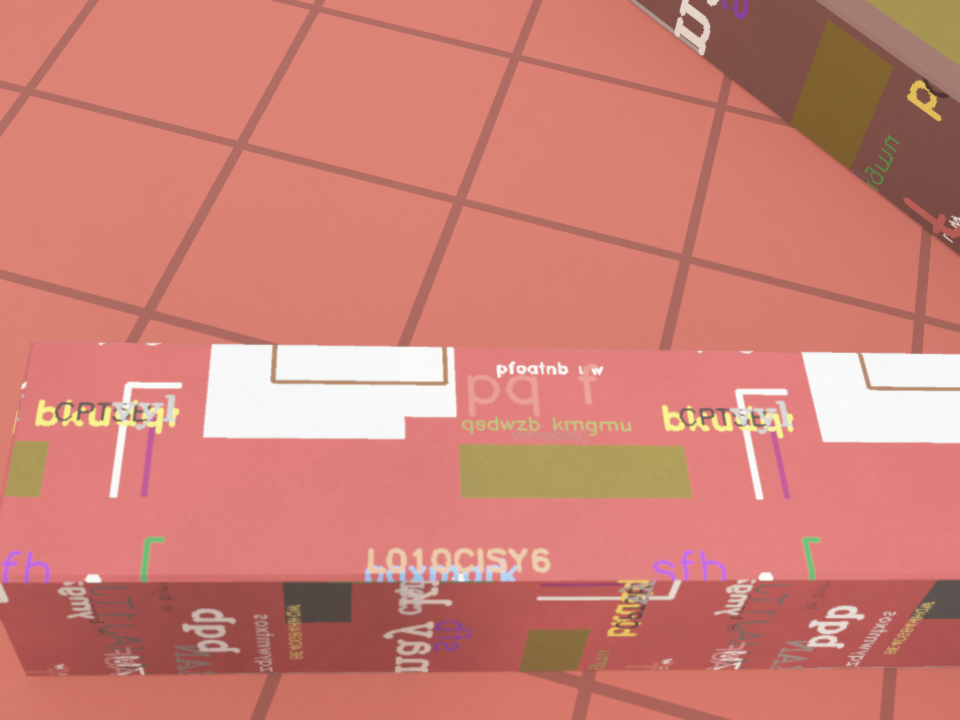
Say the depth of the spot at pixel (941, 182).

About 297 mm

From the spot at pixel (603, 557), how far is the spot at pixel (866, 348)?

About 105 mm

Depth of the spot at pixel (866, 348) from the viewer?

About 286 mm

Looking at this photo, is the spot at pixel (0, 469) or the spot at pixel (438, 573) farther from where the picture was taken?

The spot at pixel (0, 469)

